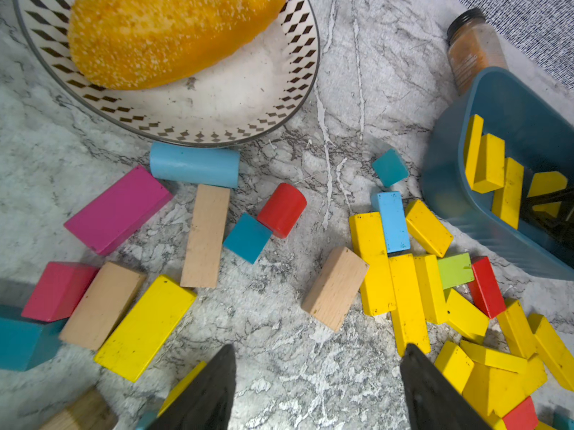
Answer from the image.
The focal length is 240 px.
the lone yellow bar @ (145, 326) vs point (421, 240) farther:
point (421, 240)
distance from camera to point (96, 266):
18.8 centimetres
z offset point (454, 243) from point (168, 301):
7.6 centimetres
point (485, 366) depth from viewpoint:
21.3 centimetres
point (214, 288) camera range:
20.0 centimetres
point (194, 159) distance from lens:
18.6 centimetres
